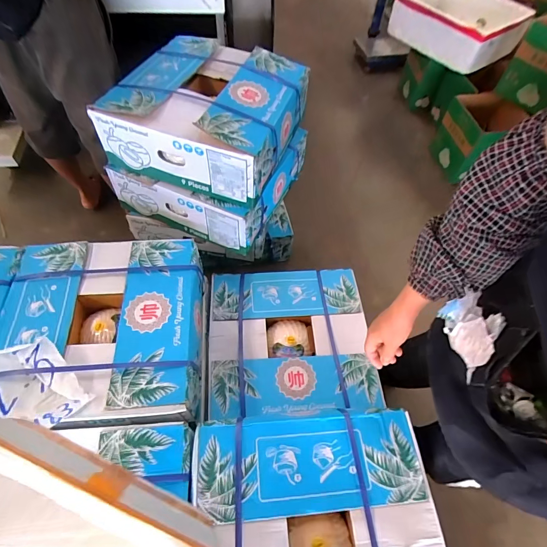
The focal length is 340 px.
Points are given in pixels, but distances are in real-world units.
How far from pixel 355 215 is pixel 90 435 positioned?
62.58 inches

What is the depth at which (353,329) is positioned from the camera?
0.998m

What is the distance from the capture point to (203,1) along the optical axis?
1007 millimetres

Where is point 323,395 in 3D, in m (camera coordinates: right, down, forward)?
(0.127, 0.311, 0.871)

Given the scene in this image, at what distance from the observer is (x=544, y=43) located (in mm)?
1363

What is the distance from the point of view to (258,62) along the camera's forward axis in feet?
3.073

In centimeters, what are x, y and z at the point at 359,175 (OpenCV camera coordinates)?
(47.9, -54.8, 191.0)

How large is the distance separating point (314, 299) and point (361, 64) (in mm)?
1930

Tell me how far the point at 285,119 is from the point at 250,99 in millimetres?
106

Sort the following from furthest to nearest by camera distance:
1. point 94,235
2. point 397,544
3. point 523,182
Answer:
point 94,235, point 397,544, point 523,182

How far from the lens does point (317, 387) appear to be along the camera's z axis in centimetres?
88.0

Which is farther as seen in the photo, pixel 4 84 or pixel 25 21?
pixel 4 84

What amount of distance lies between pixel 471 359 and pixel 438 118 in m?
1.823

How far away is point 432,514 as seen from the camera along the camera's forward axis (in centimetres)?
63.4

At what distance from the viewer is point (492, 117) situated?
1558 mm

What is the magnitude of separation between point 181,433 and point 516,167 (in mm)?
678

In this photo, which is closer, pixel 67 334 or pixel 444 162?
pixel 67 334

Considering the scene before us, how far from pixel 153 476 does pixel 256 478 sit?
18.8 centimetres

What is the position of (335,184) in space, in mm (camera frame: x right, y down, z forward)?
(342, -495, 1898)

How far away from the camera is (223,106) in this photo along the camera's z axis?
2.700 ft

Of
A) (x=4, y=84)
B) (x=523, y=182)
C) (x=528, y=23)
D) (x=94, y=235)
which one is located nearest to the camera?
(x=523, y=182)

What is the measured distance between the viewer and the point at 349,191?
6.226 ft

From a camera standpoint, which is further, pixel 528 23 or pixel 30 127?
pixel 528 23
